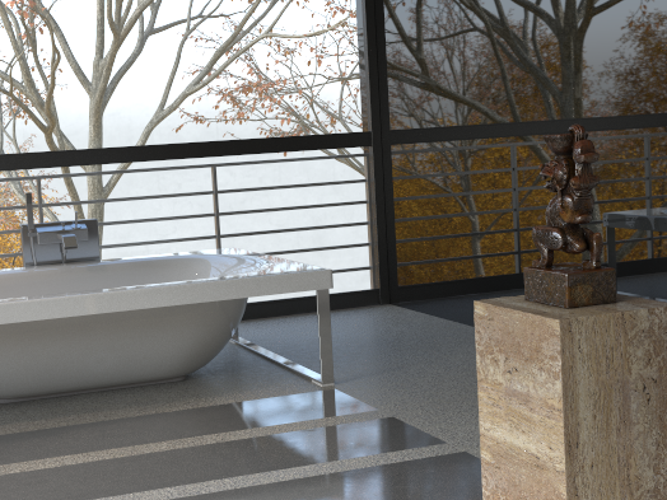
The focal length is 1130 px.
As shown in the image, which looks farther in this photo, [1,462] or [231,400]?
[231,400]

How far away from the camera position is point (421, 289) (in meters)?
6.69

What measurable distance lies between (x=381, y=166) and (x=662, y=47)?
2.64 m

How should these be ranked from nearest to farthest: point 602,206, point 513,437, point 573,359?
1. point 573,359
2. point 513,437
3. point 602,206

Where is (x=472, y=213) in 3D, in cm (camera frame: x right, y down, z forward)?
(73, -20, 607)

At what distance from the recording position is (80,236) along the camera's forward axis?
572 centimetres

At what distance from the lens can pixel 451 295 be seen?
6.37 metres

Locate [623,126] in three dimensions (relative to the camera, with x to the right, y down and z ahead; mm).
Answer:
(1211, -520, 4855)

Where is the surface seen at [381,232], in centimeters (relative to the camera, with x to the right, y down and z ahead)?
(29, -11, 704)

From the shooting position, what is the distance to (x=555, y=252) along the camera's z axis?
5.40 metres

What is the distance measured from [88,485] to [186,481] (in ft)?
1.05

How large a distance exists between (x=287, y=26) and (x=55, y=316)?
191 inches

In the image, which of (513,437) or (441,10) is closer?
(513,437)

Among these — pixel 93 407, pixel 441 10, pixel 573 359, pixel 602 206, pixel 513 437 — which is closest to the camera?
pixel 573 359

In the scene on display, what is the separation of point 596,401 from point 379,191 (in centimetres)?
478

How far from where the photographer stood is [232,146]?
21.8 feet

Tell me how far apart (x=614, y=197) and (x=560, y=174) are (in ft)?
8.69

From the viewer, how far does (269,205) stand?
8549 millimetres

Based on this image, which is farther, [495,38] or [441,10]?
[441,10]

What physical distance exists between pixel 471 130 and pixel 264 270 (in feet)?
5.35

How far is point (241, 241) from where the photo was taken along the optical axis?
8463 mm

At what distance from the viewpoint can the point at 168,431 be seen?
4.24 meters

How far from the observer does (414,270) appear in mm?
6755
